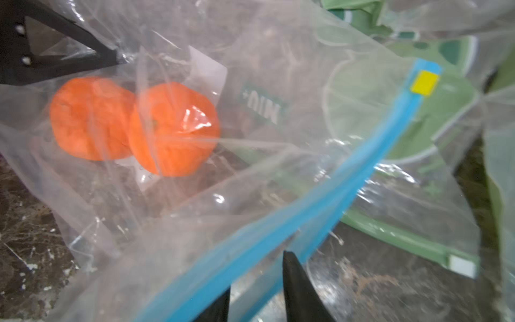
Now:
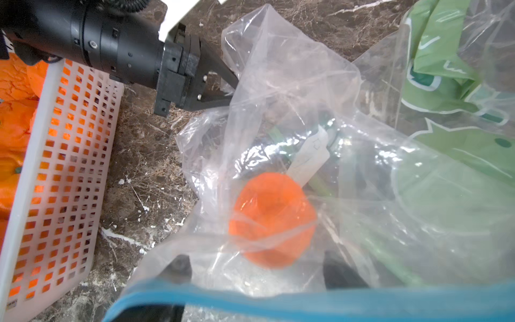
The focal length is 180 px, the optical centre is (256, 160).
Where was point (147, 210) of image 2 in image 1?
[35, 268]
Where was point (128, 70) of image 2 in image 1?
moved
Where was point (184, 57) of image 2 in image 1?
out of view
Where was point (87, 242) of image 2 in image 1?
out of view
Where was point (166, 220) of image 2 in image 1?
[66, 271]
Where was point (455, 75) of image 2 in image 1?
[360, 2]
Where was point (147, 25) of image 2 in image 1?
moved
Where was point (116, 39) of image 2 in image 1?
moved
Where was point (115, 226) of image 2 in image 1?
out of view
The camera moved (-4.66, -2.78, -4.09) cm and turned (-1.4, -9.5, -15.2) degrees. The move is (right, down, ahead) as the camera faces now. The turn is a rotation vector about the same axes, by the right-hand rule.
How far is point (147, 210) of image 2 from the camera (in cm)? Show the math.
Same point in image 1: (35, 268)
Lens distortion: small, but non-square pixels can throw off triangulation
Depth ≈ 24.7 cm
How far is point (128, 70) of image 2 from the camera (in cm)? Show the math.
Same point in image 1: it moved, so can't triangulate
Depth ≈ 16.5 cm
